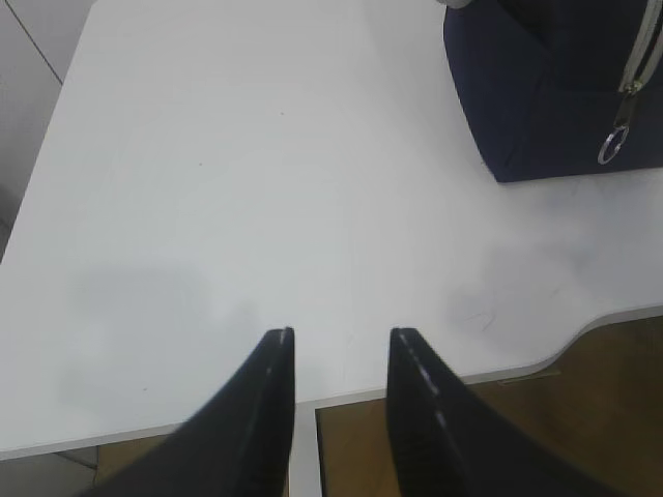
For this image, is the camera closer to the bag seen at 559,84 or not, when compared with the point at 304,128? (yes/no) yes
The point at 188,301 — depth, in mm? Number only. 392
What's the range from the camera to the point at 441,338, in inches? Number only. 13.5
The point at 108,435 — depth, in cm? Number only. 34.0
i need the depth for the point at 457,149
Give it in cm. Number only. 43.7
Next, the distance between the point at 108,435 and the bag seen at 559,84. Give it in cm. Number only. 36.6
